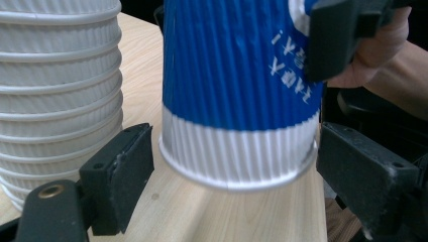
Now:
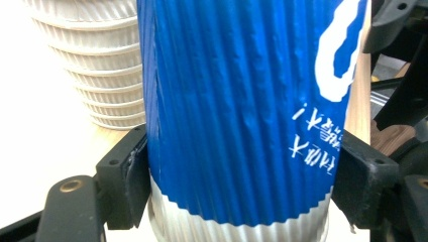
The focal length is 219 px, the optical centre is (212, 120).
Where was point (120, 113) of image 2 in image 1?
hidden
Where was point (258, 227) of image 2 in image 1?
moved
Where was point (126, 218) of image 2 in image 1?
on the gripper
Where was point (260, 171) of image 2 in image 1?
moved
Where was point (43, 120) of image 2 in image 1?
out of view
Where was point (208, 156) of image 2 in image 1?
moved
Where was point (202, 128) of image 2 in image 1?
moved
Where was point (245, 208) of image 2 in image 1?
moved
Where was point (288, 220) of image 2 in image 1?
moved
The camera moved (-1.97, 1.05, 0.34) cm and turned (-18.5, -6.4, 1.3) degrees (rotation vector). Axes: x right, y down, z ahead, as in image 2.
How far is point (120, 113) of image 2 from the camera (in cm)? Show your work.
In image 1: hidden, so can't triangulate
Depth by eye ≈ 15.4 cm
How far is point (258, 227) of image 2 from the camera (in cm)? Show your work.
In image 1: it moved, so can't triangulate
Depth by eye ≈ 6.1 cm
